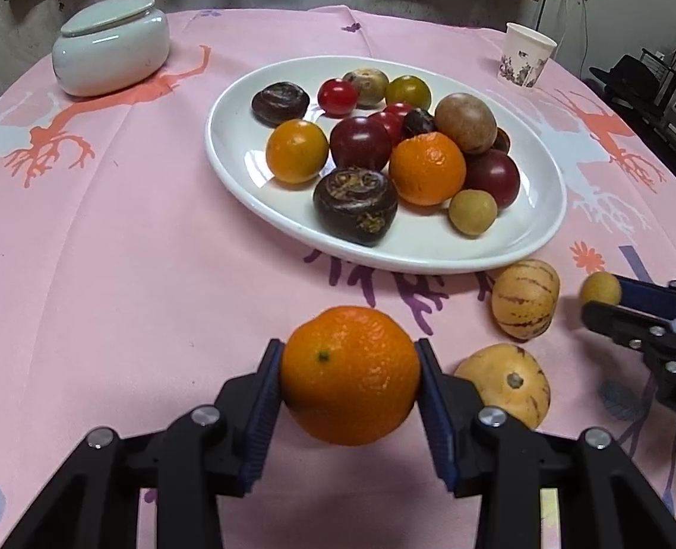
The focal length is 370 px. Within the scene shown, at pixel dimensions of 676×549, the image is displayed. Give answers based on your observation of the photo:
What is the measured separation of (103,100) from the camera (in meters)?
0.28

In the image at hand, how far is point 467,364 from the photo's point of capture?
14.5 centimetres

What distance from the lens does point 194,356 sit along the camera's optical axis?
15.4 cm

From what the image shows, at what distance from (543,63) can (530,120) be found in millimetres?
114

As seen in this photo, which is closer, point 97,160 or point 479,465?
point 479,465

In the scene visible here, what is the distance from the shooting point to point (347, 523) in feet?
0.40

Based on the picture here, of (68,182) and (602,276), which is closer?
(602,276)

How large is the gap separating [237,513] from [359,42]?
1.558 ft

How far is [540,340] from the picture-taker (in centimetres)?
18.1

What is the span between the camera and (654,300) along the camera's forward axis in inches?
5.90

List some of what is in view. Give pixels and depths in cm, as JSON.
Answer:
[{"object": "white plate", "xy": [235, 139], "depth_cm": 23.0}, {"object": "patterned paper cup", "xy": [526, 56], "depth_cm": 35.5}, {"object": "pale lidded ceramic jar", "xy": [110, 44], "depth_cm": 24.4}, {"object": "orange tangerine", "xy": [351, 376], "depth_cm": 10.3}]

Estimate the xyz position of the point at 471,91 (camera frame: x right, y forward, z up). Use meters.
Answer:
(0.126, 0.298, 0.173)

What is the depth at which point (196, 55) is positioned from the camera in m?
0.33

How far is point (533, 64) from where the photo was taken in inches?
14.20

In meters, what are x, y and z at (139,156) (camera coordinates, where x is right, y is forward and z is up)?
(-0.144, 0.225, 0.083)

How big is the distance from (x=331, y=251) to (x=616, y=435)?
0.626ft

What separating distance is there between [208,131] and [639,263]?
1.138 feet
